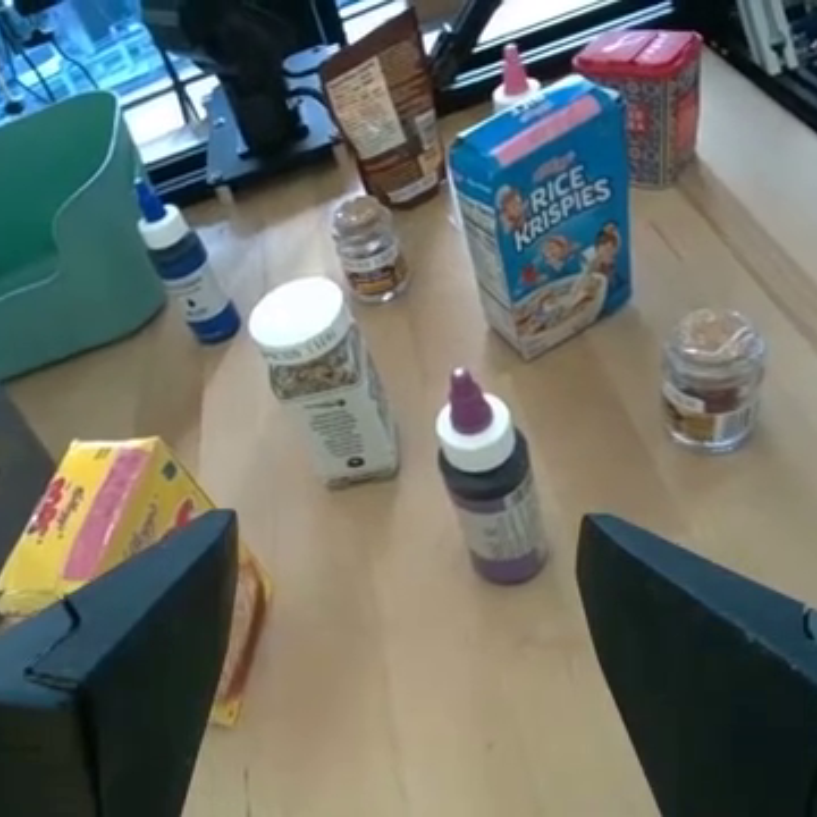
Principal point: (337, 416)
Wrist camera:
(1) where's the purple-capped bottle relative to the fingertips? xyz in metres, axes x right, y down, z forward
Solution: (0.044, -0.002, 0.162)
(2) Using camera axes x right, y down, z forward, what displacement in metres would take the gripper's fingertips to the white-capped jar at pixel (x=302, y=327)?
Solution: (-0.025, -0.058, 0.214)
